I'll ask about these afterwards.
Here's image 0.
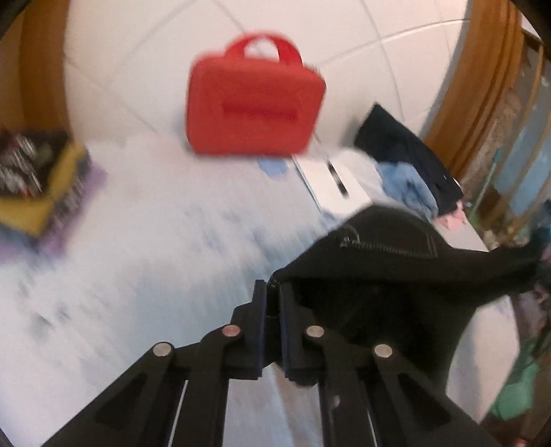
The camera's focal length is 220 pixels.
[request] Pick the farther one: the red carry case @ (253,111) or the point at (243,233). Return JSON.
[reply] {"estimate": "red carry case @ (253,111)"}
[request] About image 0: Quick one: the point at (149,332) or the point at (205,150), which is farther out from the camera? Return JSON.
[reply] {"estimate": "point at (205,150)"}
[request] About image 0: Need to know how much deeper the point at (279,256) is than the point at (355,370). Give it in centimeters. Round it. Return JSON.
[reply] {"estimate_cm": 28}
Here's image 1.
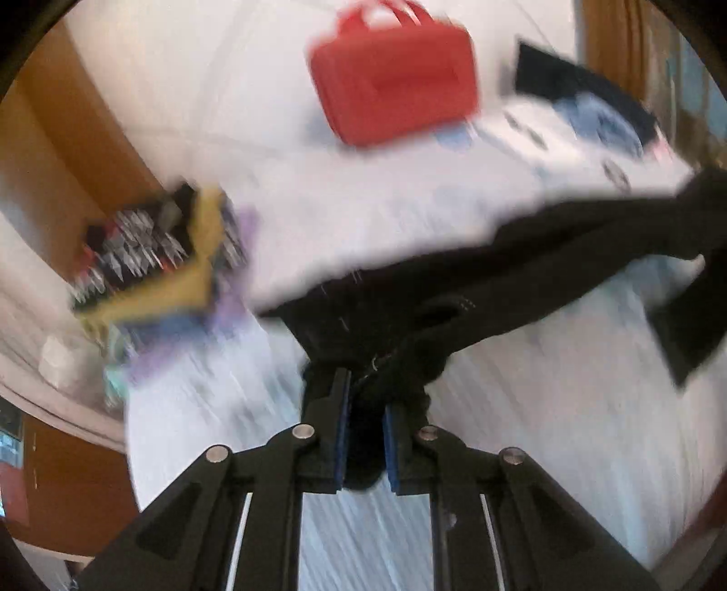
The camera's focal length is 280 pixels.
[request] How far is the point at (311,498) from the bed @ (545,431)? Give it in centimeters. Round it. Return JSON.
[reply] {"estimate_cm": 21}
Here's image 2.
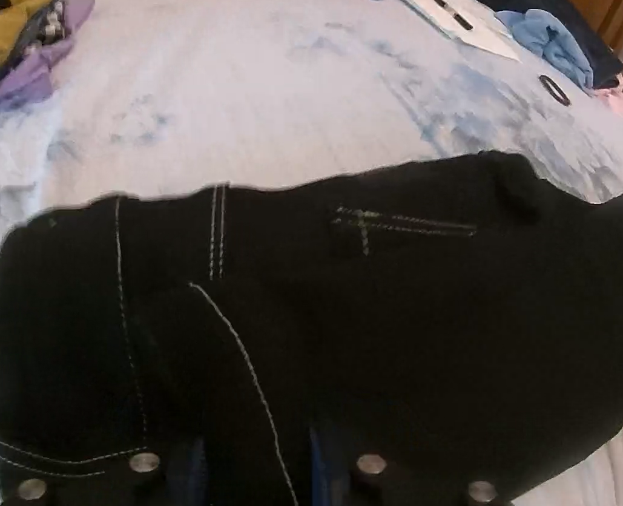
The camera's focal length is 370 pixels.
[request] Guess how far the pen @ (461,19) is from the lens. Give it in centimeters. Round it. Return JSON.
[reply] {"estimate_cm": 49}
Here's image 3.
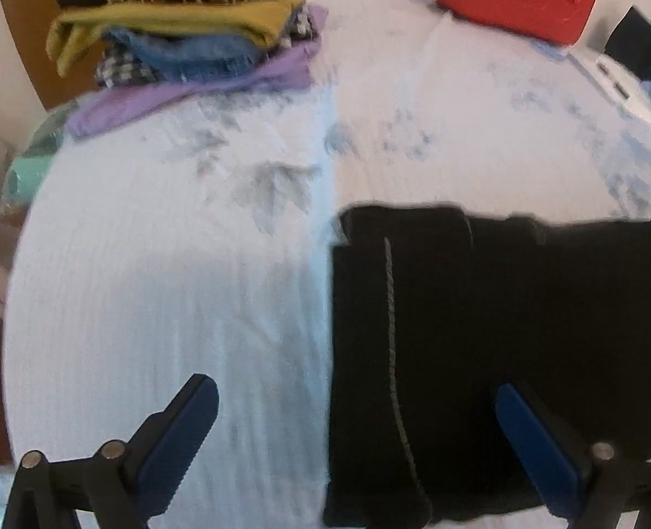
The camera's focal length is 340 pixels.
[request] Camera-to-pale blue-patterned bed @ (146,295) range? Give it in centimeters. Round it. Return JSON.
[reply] {"estimate_cm": 18}
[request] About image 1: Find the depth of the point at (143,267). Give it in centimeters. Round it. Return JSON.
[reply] {"estimate_cm": 26}
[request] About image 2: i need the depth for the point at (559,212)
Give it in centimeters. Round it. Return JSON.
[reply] {"estimate_cm": 18}
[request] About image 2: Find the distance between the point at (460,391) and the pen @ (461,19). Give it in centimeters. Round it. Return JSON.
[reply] {"estimate_cm": 60}
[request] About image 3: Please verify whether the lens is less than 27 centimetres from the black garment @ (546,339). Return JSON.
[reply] {"estimate": true}
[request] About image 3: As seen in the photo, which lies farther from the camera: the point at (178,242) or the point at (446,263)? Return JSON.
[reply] {"estimate": "point at (178,242)"}
